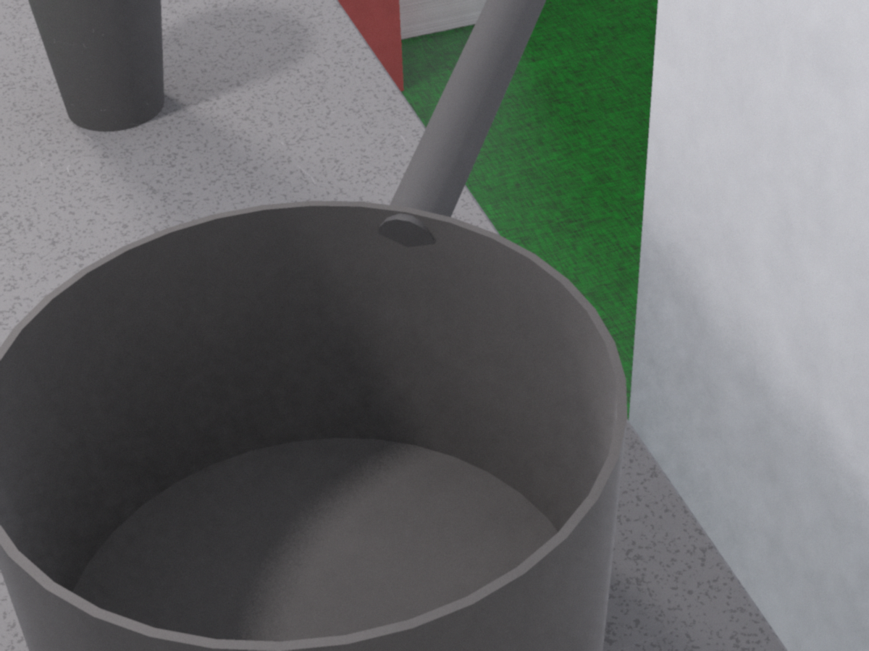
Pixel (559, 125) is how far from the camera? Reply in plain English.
The photo places pixel (559, 125) at a depth of 230.0 centimetres.

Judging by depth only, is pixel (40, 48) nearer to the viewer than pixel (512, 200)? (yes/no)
yes

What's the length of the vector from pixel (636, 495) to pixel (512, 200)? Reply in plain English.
The distance from pixel (636, 495) to pixel (512, 200) is 157.8 centimetres.

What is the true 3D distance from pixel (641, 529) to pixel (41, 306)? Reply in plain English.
The estimated distance from pixel (41, 306) to pixel (641, 529) is 23.4 centimetres.

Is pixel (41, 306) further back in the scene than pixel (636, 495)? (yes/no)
no

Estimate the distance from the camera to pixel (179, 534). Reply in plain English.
The depth of pixel (179, 534) is 58.4 centimetres.

